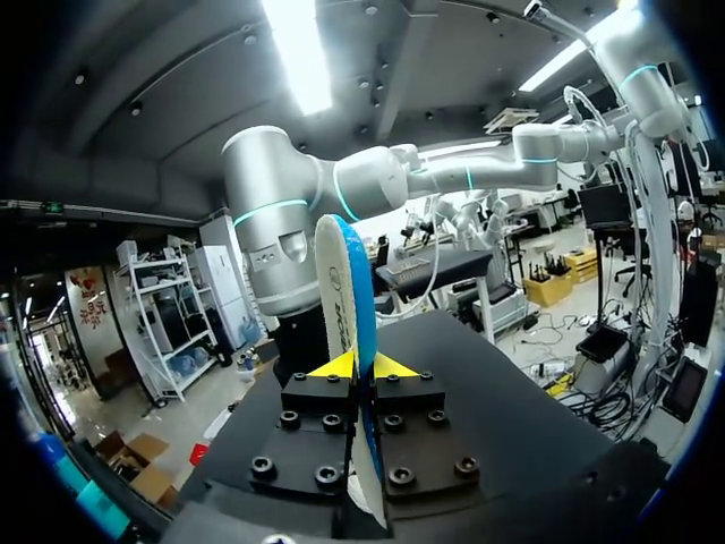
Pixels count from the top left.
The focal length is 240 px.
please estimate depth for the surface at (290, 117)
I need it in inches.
About 122 inches
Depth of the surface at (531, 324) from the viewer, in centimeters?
About 163 centimeters
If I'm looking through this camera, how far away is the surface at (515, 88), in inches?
About 118 inches
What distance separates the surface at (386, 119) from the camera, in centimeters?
About 349 centimeters
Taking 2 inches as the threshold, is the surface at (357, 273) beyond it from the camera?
Yes
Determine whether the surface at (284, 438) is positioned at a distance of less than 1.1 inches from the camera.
No
